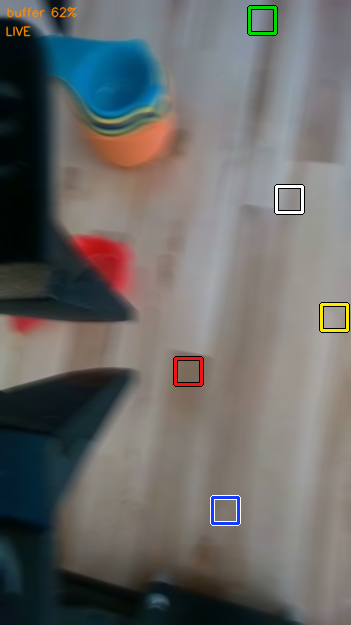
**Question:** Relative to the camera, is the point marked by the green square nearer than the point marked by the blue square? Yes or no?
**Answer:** No.

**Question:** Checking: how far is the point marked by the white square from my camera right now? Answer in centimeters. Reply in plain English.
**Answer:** Close to 29.0 cm.

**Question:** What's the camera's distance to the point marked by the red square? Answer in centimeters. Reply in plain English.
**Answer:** Maybe 28.2 cm.

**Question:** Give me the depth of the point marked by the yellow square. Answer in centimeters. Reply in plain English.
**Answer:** 27.1 cm or so.

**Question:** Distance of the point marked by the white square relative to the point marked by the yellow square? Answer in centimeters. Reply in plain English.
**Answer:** I get 11.5 cm.

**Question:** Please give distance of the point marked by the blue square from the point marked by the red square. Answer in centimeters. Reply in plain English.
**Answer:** Roughly 11.8 cm.

